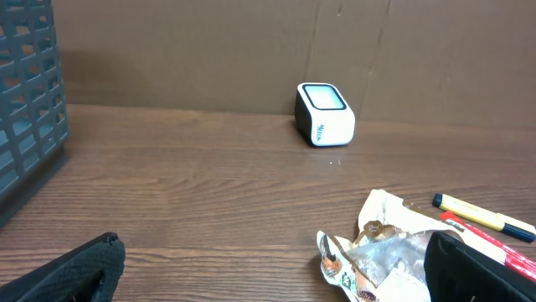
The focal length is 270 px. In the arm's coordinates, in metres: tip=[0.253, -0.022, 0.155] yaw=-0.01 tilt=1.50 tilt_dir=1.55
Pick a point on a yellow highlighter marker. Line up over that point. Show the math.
Yellow highlighter marker: pixel (497, 221)
Where the gripper would land: below the image
Offset right in the image ≈ 0.323 m
Offset up in the image ≈ 0.200 m
Image right, in the arm's axes = (cos(yaw), sin(yaw)) = (cos(-0.01), sin(-0.01)) = (1.000, -0.010)
Image up, in the arm's axes = (-sin(yaw), cos(yaw)) = (0.010, 1.000)
Move = offset right × image right + offset up × image up = 0.323 × (1.000, -0.010) + 0.200 × (0.010, 1.000) = (0.325, 0.197) m
Goal = tip + move = (0.253, -0.022) + (0.325, 0.197) = (0.578, 0.175) m
Distance to move = √(0.325² + 0.197²) = 0.380 m
Already lined up (within 0.02 m)? 0.380 ≥ 0.02, so no
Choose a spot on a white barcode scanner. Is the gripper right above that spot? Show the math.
White barcode scanner: pixel (324, 117)
Where the gripper would land: below the image
Offset right in the image ≈ 0.109 m
Offset up in the image ≈ 0.388 m
Image right, in the arm's axes = (cos(yaw), sin(yaw)) = (cos(-0.01), sin(-0.01)) = (1.000, -0.010)
Image up, in the arm's axes = (-sin(yaw), cos(yaw)) = (0.010, 1.000)
Move = offset right × image right + offset up × image up = 0.109 × (1.000, -0.010) + 0.388 × (0.010, 1.000) = (0.113, 0.387) m
Goal = tip + move = (0.253, -0.022) + (0.113, 0.387) = (0.366, 0.365) m
Distance to move = √(0.113² + 0.387²) = 0.403 m
Lined up (within 0.02 m)? 0.403 ≥ 0.02, so no
